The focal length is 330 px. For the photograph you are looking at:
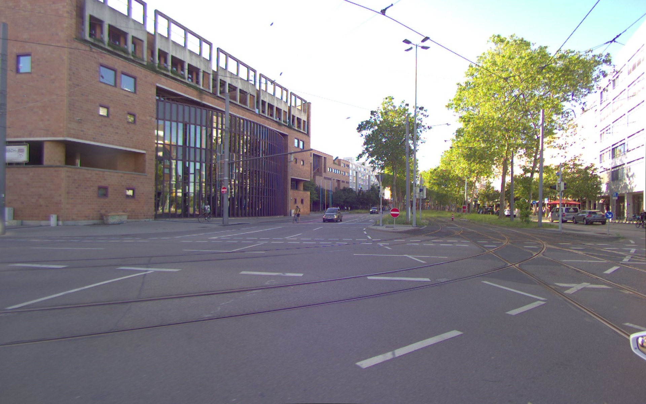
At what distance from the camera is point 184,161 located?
3927cm

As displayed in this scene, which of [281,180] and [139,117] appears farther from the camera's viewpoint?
[281,180]

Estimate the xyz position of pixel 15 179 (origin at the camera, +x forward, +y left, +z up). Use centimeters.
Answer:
(2615, 2442, 185)

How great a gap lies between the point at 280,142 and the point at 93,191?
2706cm

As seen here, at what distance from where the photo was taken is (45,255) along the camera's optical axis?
8.33 metres

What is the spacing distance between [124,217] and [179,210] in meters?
6.31

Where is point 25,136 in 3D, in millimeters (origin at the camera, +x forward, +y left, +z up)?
(26548, 24051, 5253)

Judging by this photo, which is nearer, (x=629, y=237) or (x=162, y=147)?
(x=629, y=237)

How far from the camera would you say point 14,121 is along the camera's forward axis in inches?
1030

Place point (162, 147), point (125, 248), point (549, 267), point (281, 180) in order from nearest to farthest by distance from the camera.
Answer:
1. point (549, 267)
2. point (125, 248)
3. point (162, 147)
4. point (281, 180)

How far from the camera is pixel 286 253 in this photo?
928 centimetres

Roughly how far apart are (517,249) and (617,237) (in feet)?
31.4

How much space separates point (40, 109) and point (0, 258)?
24.6 meters

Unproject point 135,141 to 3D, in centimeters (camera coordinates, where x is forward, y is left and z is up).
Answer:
(3082, 1765, 563)

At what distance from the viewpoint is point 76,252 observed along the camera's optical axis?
28.9ft

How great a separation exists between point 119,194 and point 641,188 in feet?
185

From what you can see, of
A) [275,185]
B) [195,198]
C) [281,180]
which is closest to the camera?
[195,198]

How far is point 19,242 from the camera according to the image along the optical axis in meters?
11.0

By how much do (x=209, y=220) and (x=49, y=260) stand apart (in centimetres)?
2290

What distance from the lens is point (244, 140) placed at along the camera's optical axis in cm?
4064

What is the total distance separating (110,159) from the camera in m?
32.0

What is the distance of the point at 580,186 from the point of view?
4857cm

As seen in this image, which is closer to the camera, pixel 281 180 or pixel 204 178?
pixel 204 178
